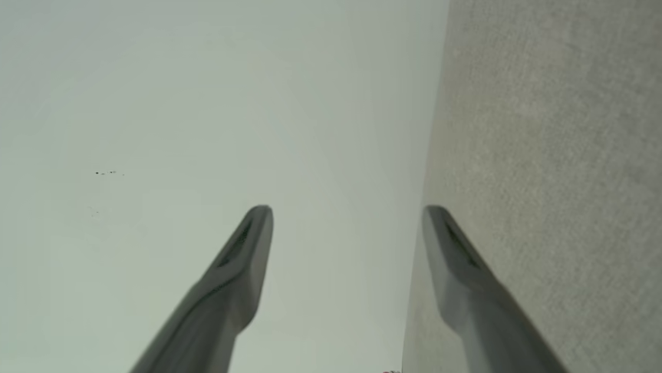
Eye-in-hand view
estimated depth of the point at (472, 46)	281 millimeters
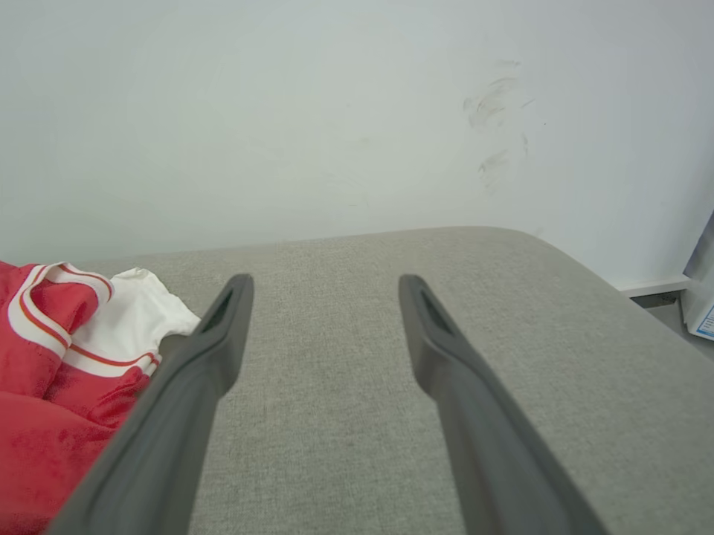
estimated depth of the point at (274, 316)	284 millimeters
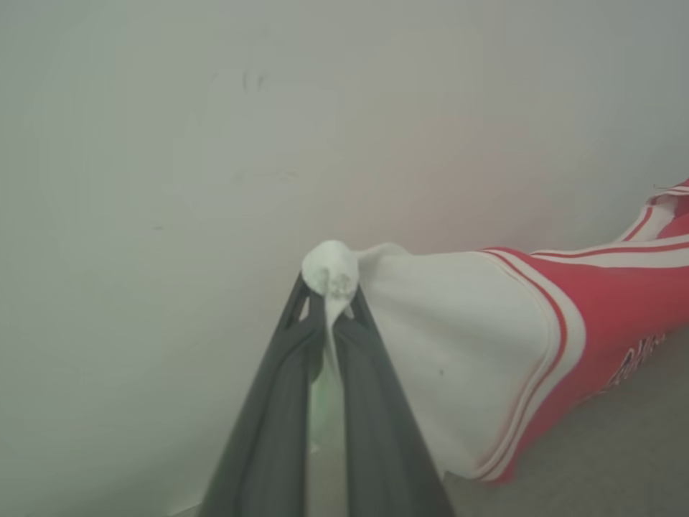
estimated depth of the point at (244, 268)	327 millimeters
